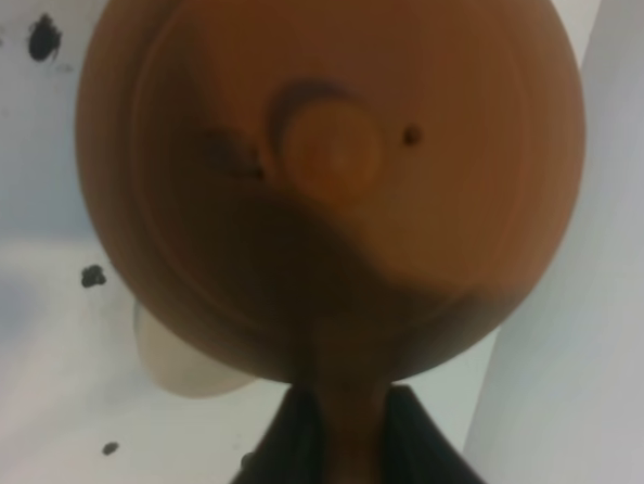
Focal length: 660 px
Prompt: What's the depth of the spot at pixel 630,214 in this frame?
Response: 48.1 centimetres

Prompt: Given the spot at pixel 358,431 and the spot at pixel 453,407, return the one closer to the camera.
Response: the spot at pixel 358,431

Prompt: Estimate the distance between the camera and the spot at pixel 591,454.
Response: 54.2 centimetres

Prompt: I want to know how far the spot at pixel 635,244 is from the camera.
Response: 48.2 centimetres

